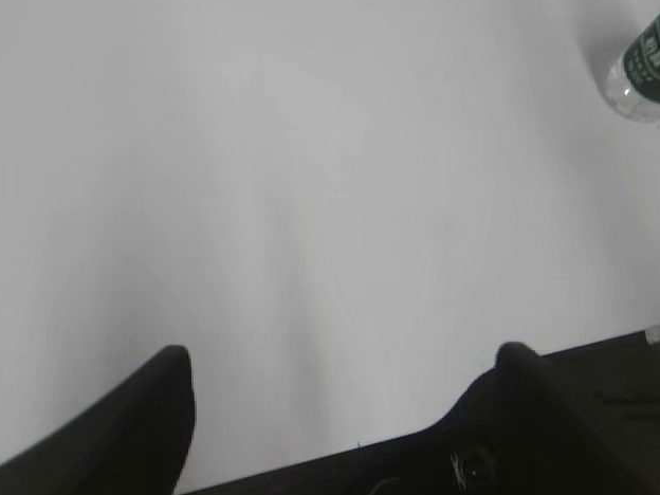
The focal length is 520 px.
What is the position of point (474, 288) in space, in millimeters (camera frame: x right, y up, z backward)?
(92, -26, -329)

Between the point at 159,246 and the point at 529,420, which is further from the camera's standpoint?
the point at 159,246

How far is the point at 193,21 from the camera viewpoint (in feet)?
1.282

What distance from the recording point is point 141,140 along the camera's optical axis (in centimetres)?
35.7

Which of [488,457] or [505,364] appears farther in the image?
[488,457]

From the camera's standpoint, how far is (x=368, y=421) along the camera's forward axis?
1.008ft

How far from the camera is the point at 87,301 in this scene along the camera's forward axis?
0.324 metres

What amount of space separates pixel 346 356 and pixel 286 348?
0.037 m

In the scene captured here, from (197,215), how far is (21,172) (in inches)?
4.77

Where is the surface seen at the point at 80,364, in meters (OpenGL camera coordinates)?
(-0.148, -0.069, -0.314)

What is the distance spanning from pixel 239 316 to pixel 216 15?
0.233 meters

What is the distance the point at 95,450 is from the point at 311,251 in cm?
25.8

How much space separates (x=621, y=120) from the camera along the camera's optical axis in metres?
0.375

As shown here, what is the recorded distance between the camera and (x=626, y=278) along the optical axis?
338mm

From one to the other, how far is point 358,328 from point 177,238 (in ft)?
0.424

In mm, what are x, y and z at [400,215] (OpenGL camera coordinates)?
(47, 22, -344)

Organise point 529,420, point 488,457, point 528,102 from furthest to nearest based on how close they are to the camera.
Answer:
point 528,102 → point 488,457 → point 529,420

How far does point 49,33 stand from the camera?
38.5 centimetres

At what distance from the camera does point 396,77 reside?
1.243 feet

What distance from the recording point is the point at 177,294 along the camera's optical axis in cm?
32.4

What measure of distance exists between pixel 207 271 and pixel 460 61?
240 millimetres

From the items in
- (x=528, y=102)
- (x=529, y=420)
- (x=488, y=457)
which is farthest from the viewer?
(x=528, y=102)
